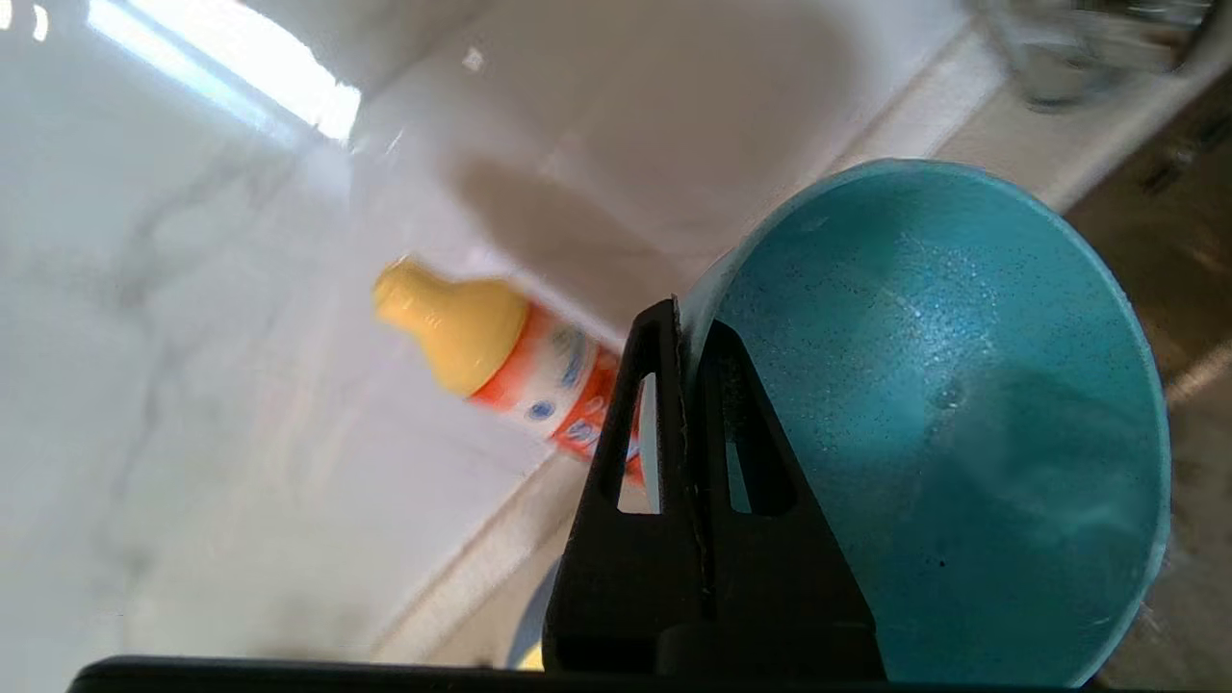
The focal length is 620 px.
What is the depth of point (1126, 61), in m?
0.28
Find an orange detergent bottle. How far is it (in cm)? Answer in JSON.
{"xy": [515, 359], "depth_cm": 28.4}
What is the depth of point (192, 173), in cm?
32.9
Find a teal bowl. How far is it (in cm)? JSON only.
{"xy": [917, 296], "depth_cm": 16.3}
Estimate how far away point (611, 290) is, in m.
0.42
